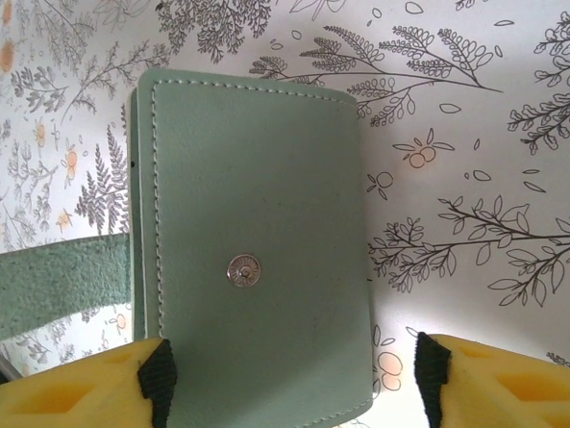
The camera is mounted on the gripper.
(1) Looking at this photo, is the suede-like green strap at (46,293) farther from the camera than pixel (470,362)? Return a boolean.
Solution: True
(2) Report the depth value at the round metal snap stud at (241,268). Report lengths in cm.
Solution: Roughly 10.3 centimeters
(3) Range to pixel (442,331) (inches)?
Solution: Roughly 4.7 inches
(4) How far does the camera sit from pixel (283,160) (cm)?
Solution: Roughly 10.9 centimeters
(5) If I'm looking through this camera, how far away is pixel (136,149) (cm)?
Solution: Roughly 9.5 centimeters
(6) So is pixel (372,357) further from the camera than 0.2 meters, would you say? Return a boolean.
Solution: False
